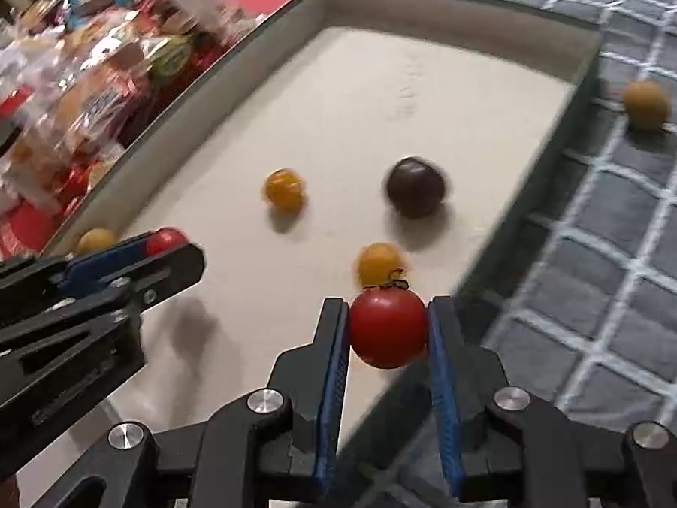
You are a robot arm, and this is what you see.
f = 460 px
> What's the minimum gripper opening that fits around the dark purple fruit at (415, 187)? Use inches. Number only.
1.0
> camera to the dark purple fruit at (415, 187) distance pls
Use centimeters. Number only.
19.9
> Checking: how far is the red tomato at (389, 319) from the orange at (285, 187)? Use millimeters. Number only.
128
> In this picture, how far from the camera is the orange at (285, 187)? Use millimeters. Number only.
223
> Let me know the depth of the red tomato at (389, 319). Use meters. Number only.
0.109
